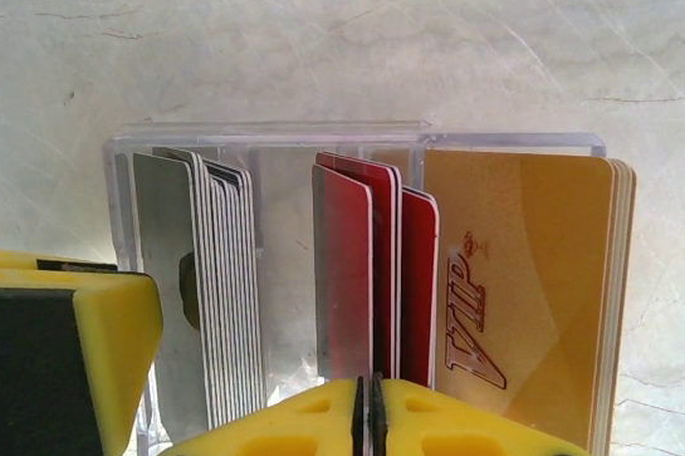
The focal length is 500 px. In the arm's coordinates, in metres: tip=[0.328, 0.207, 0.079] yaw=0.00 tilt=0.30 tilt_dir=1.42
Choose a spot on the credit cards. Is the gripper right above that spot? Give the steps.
Credit cards: pixel (517, 280)
Spot straight below the gripper: (356, 293)
Offset right in the image: about 0.029 m
Offset up in the image: about 0.021 m
Image right, in the arm's axes = (cos(yaw), sin(yaw)) = (cos(0.00), sin(0.00)) = (1.000, 0.000)
Image up, in the arm's axes = (-sin(yaw), cos(yaw)) = (0.000, 1.000)
Move = offset right * image right + offset up * image up = 0.029 * (1.000, 0.000) + 0.021 * (0.000, 1.000) = (0.029, 0.021) m
Target = tip + move = (0.328, 0.207) + (0.029, 0.021) = (0.357, 0.228) m
Length of the move = sqrt(0.029^2 + 0.021^2) = 0.036 m
Lined up (within 0.02 m)? 0.036 >= 0.02, so no
